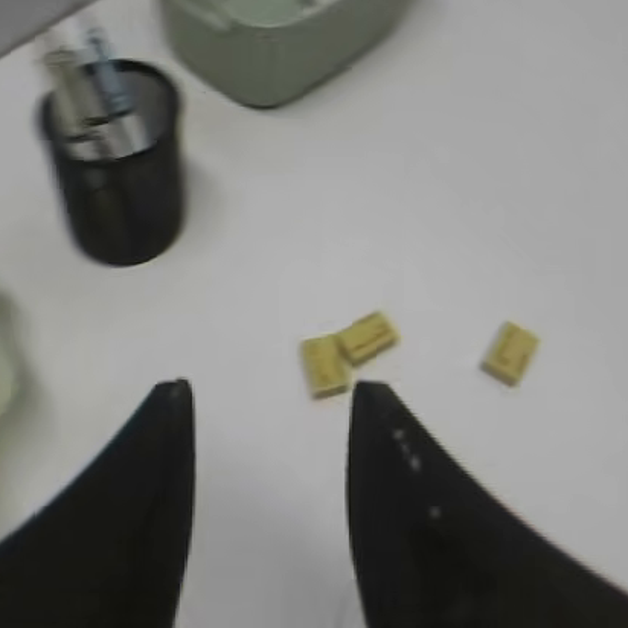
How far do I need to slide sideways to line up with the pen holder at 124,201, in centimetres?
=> Left by 8.0cm.
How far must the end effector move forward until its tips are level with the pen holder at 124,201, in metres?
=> 0.308m.
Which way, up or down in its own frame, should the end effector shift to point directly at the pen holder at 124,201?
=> Down.
